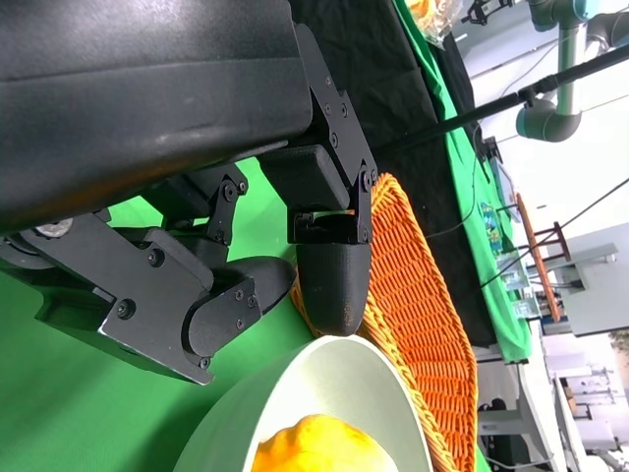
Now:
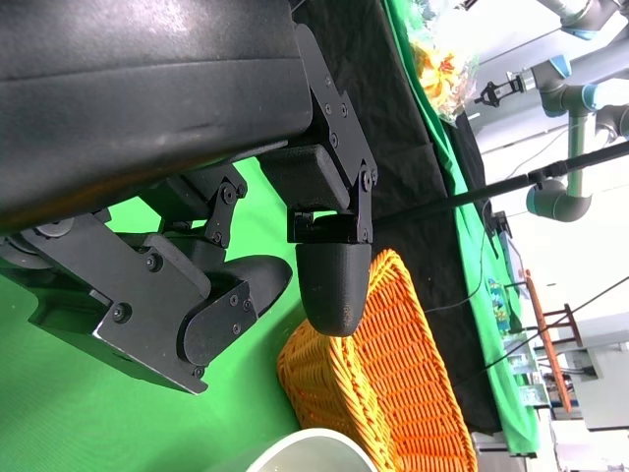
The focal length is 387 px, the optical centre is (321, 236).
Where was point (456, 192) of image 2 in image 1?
[446, 116]
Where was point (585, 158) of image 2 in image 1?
[576, 70]
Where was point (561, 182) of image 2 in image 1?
[551, 101]
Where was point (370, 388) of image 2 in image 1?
[376, 306]
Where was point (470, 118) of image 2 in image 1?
[457, 40]
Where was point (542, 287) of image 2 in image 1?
[532, 209]
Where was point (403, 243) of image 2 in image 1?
[396, 172]
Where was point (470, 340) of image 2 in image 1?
[465, 262]
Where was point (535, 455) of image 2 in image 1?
[527, 361]
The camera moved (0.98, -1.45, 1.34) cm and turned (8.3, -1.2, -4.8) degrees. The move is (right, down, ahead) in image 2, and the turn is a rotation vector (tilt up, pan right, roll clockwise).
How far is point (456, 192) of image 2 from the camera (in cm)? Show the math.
Same point in image 1: (446, 116)
Lens distortion: small
Corrected for the turn = (446, 116) rotated by (-8.3, 1.2, 4.8) degrees = (458, 185)
Disparity in y = 185 − 192 = -7 px, too small to triangulate
Depth by eye ≈ 83.7 cm
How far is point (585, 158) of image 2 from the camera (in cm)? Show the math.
Same point in image 1: (576, 70)
Lens distortion: small
Corrected for the turn = (576, 70) rotated by (-8.3, 1.2, 4.8) degrees = (586, 152)
Disparity in y = 152 − 158 = -6 px, too small to triangulate
Depth by eye ≈ 69.6 cm
